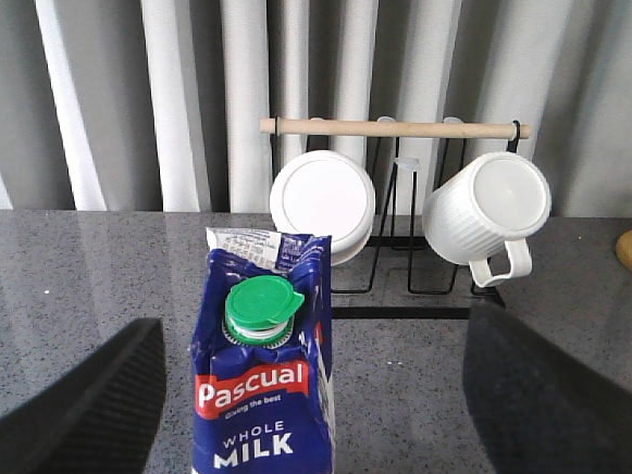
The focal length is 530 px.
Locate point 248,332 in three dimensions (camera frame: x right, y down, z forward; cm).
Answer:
(-2.9, 4.0, 23.0)

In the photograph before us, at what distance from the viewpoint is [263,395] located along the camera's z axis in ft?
0.79

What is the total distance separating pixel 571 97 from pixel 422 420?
17.84 inches

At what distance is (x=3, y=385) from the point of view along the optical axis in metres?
0.44

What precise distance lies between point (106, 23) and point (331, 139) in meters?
0.27

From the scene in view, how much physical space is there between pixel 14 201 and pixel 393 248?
0.46 meters

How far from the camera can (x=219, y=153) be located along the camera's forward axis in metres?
0.66

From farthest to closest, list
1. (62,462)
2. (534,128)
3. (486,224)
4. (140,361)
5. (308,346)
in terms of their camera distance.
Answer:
(534,128) → (486,224) → (308,346) → (140,361) → (62,462)

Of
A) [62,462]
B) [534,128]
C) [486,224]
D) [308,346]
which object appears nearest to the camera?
[62,462]

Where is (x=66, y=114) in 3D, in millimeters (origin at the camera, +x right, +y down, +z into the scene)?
(-274, -135, 593)

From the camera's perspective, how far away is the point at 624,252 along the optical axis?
618 millimetres

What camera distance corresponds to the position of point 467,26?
0.58 meters

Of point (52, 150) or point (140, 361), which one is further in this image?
point (52, 150)

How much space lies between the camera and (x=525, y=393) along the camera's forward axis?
0.09 m

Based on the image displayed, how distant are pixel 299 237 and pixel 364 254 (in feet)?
1.09

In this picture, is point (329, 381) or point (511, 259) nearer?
point (329, 381)

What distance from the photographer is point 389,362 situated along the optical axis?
47.0cm

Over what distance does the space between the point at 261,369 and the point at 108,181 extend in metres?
0.48

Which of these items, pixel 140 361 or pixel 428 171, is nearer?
pixel 140 361

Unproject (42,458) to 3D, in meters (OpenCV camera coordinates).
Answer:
(-0.033, 0.027, 0.067)

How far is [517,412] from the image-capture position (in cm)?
8.8

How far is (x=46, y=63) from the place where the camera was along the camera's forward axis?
60.9 centimetres

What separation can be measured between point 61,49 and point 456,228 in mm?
435
